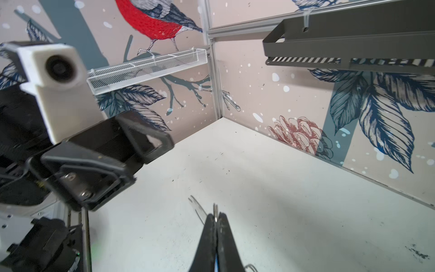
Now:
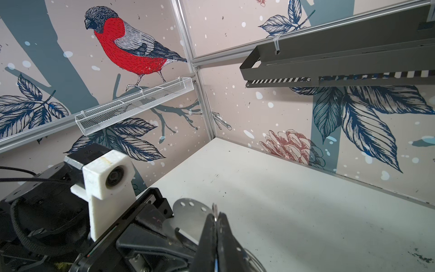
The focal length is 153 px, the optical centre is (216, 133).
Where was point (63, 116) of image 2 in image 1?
hidden
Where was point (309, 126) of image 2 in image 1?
[323, 115]
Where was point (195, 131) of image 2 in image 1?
[203, 108]
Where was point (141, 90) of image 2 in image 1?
[153, 56]
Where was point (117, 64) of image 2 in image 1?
[130, 24]
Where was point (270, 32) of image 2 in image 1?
[300, 6]
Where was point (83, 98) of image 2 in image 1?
[93, 56]
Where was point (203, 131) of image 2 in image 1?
[211, 109]
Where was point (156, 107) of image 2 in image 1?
[166, 77]
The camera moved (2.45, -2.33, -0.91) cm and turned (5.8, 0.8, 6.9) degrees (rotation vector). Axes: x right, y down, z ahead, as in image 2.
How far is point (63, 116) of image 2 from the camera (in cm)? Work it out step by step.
Same point in image 1: hidden, so can't triangulate
Depth by eye ≈ 52.7 cm
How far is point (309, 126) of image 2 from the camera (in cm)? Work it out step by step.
Same point in image 1: (323, 115)
Lens distortion: small
Corrected for the turn = (323, 115) rotated by (-5.8, -0.8, -6.9) degrees = (317, 118)
Parallax in x = 317 - 309 = 8 px, too small to triangulate
Depth by eye ≈ 54.7 cm
